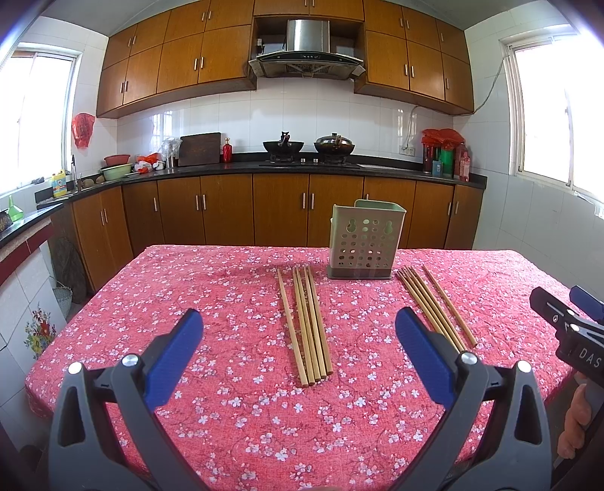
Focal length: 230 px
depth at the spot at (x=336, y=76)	5.3 ft.
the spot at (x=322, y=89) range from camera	5.7 ft.
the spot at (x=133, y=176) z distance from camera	5.1 ft.
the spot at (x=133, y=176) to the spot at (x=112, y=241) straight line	2.0 ft.
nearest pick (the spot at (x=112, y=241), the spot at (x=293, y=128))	The spot at (x=112, y=241).
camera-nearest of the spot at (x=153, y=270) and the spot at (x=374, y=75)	The spot at (x=153, y=270).
